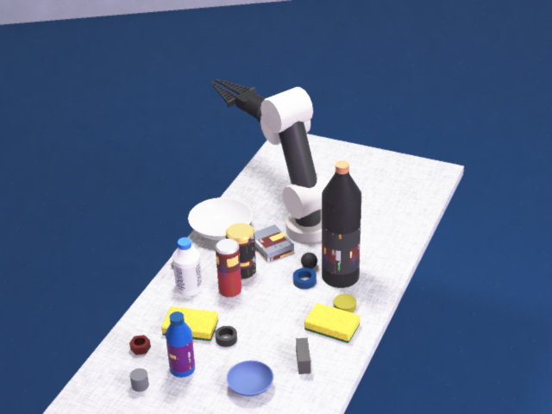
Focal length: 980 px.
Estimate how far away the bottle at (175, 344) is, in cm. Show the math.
Real span ≈ 5.2 cm
Edges: (166, 345), (192, 343)
Apparent span = √((192 − 166)² + (345 − 343)²) = 26 px
Depth = focal length × real span ÷ apparent span = 980 × 5.2 ÷ 26 = 196.0 cm
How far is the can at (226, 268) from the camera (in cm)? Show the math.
Real span ≈ 5.2 cm
Edges: (216, 269), (240, 267)
Apparent span = √((240 − 216)² + (269 − 267)²) = 24 px
Depth = focal length × real span ÷ apparent span = 980 × 5.2 ÷ 24 = 212.3 cm
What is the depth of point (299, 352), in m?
2.034
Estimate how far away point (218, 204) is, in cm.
247.9
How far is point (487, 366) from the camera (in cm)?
302.2
